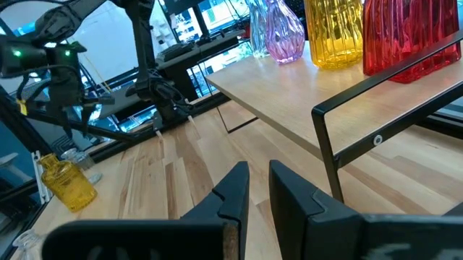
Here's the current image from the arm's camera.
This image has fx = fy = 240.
Of the two ends of the x-interval covering the ribbed purple vase at [285, 36] and the red vase at [407, 24], which, right or left, is set by the red vase at [407, 24]? Return JSON. -> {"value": "right"}
Scanning the gripper left-to-right across the camera view, does it line up with the ribbed purple vase at [285, 36] after or before crossing where it is now? Return JSON. -> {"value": "after"}
If a depth cutoff kept only the closer of the ribbed purple vase at [285, 36] and the red vase at [407, 24], would the ribbed purple vase at [285, 36] be cut out? Return JSON. -> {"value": "yes"}
If someone said the red vase at [407, 24] is farther from the camera than the ribbed purple vase at [285, 36], would they be wrong or right? Return JSON. -> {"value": "wrong"}
